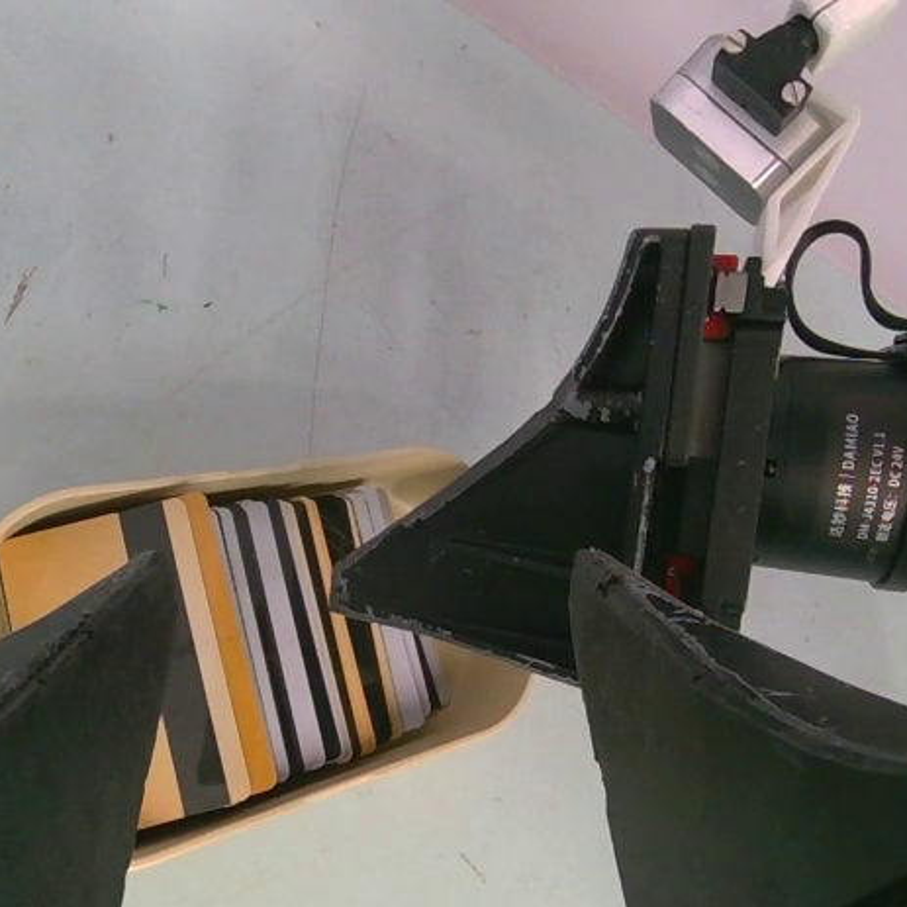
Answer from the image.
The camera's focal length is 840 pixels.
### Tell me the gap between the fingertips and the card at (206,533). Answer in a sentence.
I'd put it at 10.4 cm.

